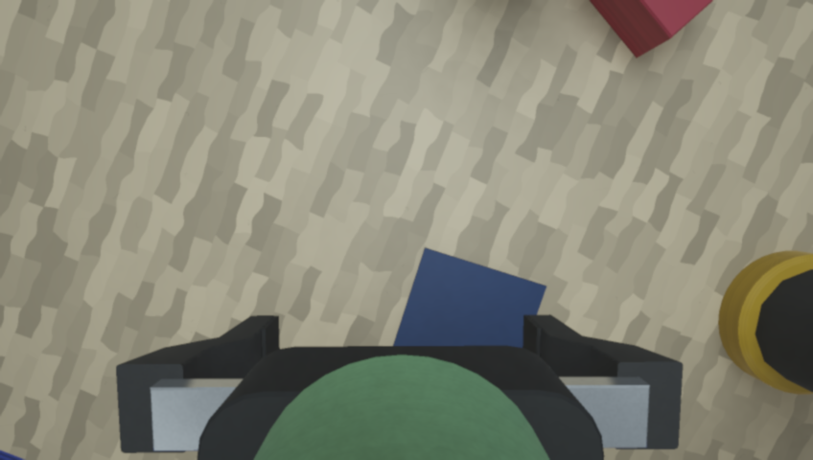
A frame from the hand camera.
1. What is the distance between the camera and the tile near x=466, y=305? Answer in a sentence.
That's 0.279 metres.
2. How far does the hand need to go straight ahead to be even with the spot at x=530, y=248? Tell me briefly.
0.107 metres in the pointing direction.
3. How much approach distance remains between the fingertips and the spot at x=650, y=79? Tell me briefly.
0.106 metres more.
